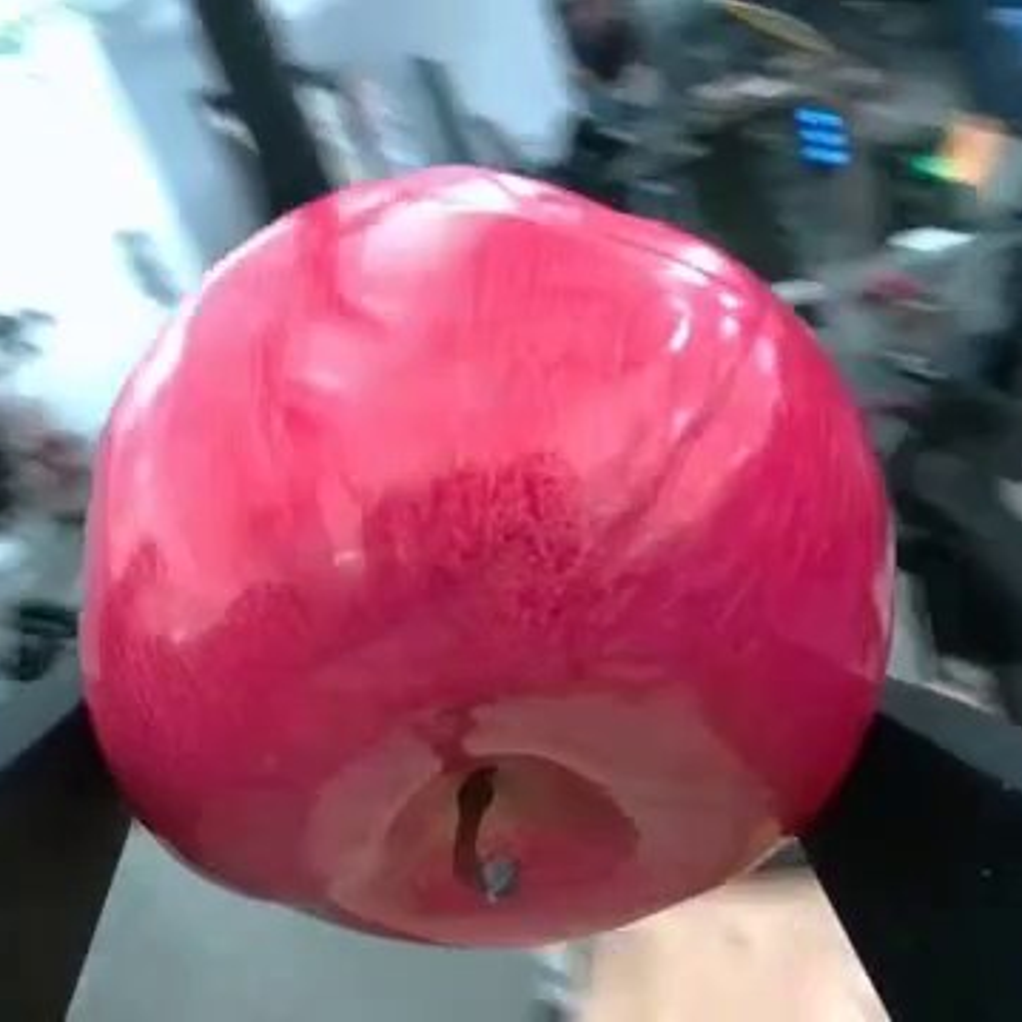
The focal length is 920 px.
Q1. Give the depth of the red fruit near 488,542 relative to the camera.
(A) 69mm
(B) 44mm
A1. (A) 69mm

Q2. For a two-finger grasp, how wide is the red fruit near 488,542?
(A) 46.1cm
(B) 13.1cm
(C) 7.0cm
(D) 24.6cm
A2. (C) 7.0cm

